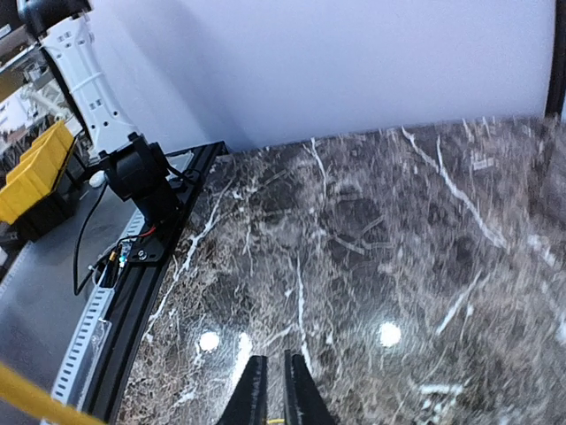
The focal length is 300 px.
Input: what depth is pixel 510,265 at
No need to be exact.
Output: Judging by eye, pixel 510,265 is 10 inches from the camera.
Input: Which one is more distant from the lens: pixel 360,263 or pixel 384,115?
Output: Of pixel 360,263 and pixel 384,115, the more distant from the viewpoint is pixel 384,115.
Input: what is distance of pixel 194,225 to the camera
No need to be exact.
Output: The depth at pixel 194,225 is 17 inches.
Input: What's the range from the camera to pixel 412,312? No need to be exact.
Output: Seen from the camera, pixel 412,312 lies at a depth of 10 inches.
